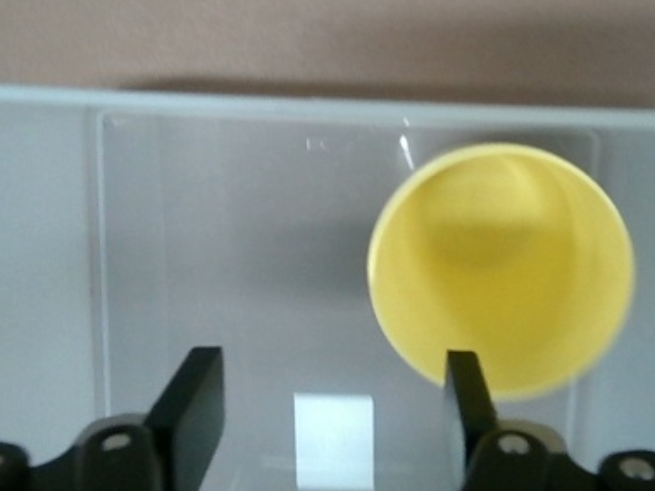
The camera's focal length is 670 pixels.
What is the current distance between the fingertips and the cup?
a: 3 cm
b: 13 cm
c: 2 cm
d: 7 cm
b
